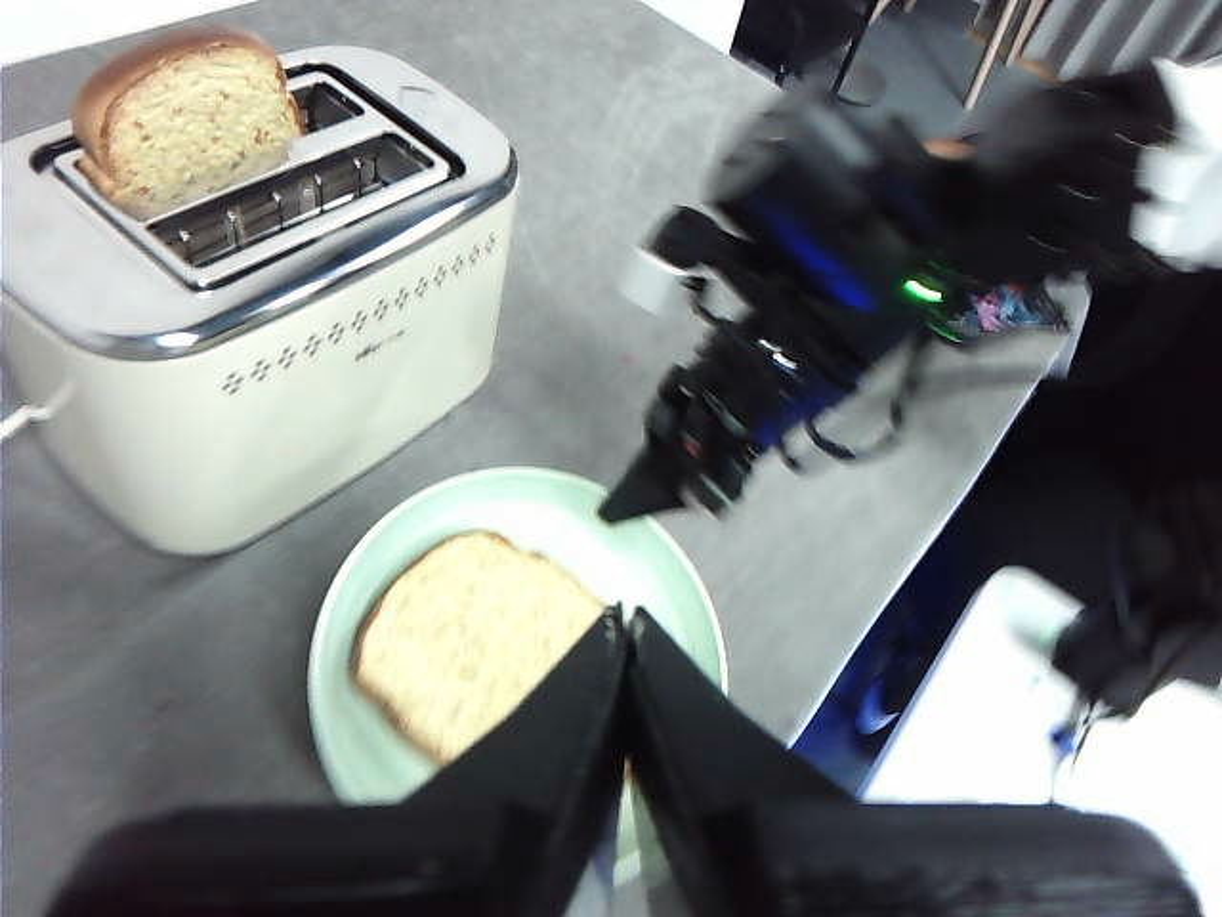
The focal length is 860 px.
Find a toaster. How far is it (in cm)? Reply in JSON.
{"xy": [218, 358], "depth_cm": 36.3}
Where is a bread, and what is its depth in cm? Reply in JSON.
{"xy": [193, 113], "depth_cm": 40.2}
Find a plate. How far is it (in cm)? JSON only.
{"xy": [545, 511], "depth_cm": 49.1}
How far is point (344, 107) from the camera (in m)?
0.47
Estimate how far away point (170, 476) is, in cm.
40.9
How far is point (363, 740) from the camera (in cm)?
40.4
